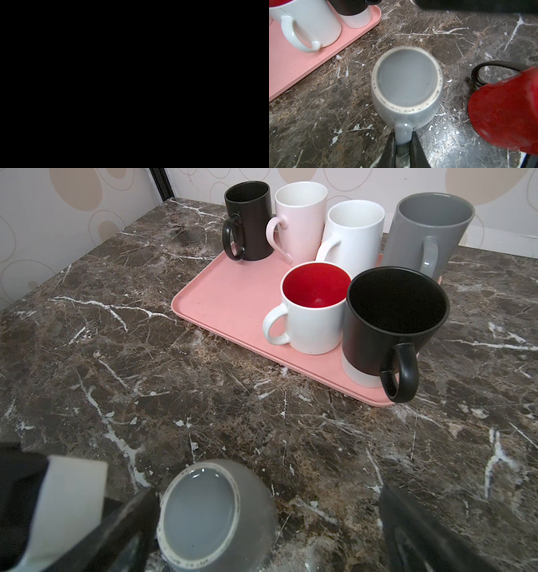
### What depth would a depth sensor at the camera report for the spot at pixel (441, 18)?
That's 23.1 cm.

### What depth would a depth sensor at the camera report for the spot at pixel (373, 142)?
That's 14.7 cm.

### What depth would a depth sensor at the camera report for the spot at pixel (304, 137)?
That's 15.1 cm.

### What depth would a depth sensor at the camera report for the spot at pixel (407, 159)?
That's 6.4 cm.

### What depth would a depth sensor at the camera report for the red mug seen at (504, 109)?
That's 10.4 cm.

